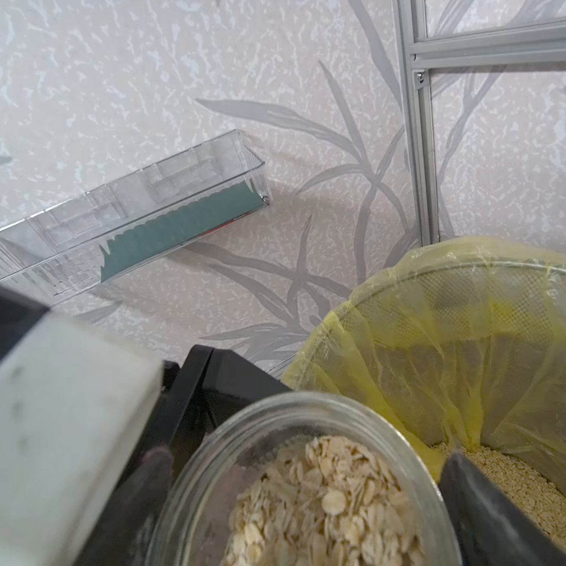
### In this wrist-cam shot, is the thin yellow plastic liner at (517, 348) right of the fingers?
Yep

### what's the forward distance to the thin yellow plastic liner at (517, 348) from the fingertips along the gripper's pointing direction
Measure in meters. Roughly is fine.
0.18 meters

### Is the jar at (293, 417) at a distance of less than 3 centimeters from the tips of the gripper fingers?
Yep

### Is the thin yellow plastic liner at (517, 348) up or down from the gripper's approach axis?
Down

